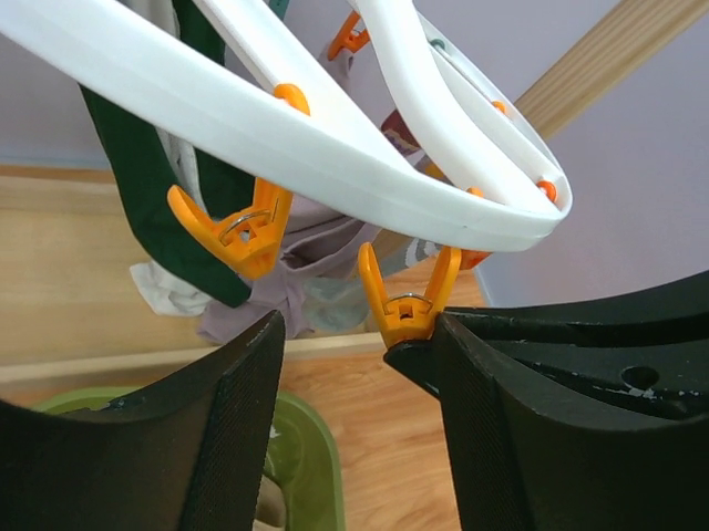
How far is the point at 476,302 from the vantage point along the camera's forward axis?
80.7 cm

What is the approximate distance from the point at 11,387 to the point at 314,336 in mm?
328

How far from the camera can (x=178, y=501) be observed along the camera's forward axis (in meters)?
0.066

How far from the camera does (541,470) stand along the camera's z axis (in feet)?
0.205

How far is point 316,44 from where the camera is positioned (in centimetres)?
54.6

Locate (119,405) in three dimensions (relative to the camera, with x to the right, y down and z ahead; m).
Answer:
(-0.042, 0.024, 0.075)

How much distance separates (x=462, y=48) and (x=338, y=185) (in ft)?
2.036

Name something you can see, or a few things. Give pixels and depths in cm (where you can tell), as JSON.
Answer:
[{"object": "dark green sock", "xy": [145, 178], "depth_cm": 40.9}, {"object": "lilac-grey sock", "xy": [322, 249]}, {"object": "ring", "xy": [334, 145]}]

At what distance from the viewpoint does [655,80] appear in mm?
603

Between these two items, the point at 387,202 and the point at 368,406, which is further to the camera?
the point at 368,406

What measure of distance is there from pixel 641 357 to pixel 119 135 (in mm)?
406

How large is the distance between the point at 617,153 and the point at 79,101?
0.741m

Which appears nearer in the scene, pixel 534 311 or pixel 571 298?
pixel 534 311

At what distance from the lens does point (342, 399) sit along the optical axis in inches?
23.86

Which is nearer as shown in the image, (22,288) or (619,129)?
(22,288)

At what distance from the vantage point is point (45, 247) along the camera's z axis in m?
0.514

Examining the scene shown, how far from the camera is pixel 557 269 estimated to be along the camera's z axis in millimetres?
748

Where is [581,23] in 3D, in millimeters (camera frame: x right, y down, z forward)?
(324, -363, 632)
